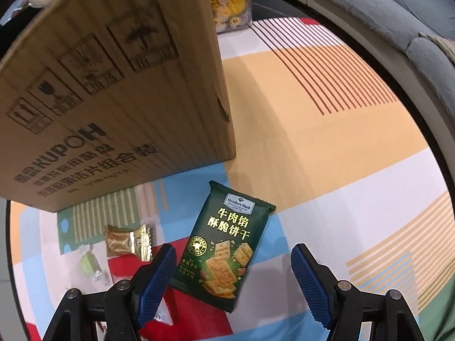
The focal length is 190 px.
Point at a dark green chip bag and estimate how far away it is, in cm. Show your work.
Location: (210, 272)
Edge pixels: (190, 234), (251, 258)
Size in pixels = √((251 - 190)² + (258 - 234)²) = 66 px
True size ≈ 4.6 cm
Distance = focal length · true size / size in pixels = 190 · 4.6 / 66 = 13.2 cm
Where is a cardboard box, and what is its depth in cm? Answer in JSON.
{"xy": [109, 95], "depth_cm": 5.9}
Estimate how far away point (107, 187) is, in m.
0.145
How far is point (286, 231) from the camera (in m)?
0.141
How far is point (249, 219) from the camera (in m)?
0.133
